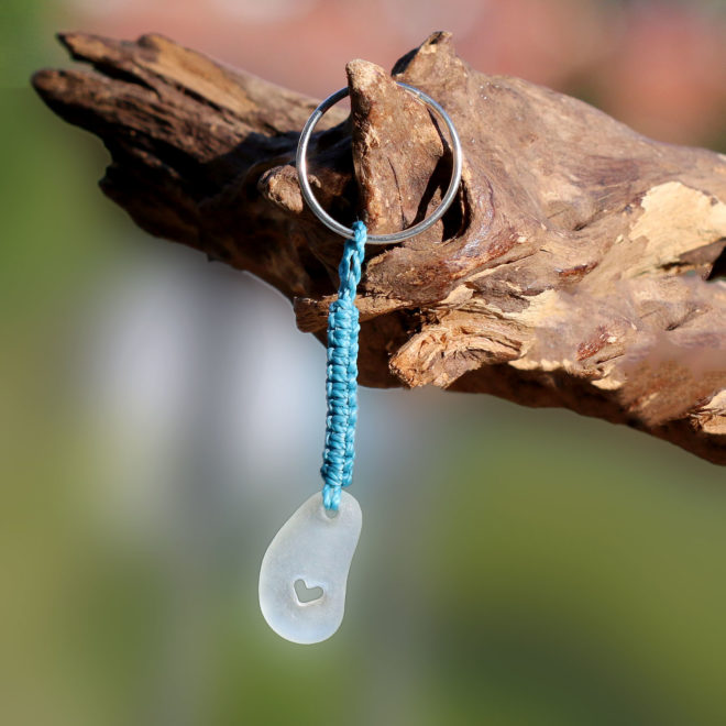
<question>Distance of the frosted white sea glass at [309, 570] relative to the metal key ring at [347, 229]?
[A] 9.7 cm [B] 4.6 cm [C] 6.7 cm [D] 3.2 cm</question>
<answer>[C] 6.7 cm</answer>
<question>If I'm looking through this camera, how far away is the keychain?
[A] 15.4 cm [B] 22.6 cm [C] 33.2 cm [D] 48.7 cm</question>
<answer>[B] 22.6 cm</answer>
<question>So how far away from us is the point at [706, 384] in this picture?
[A] 26.9 cm [B] 12.6 cm</question>
<answer>[A] 26.9 cm</answer>
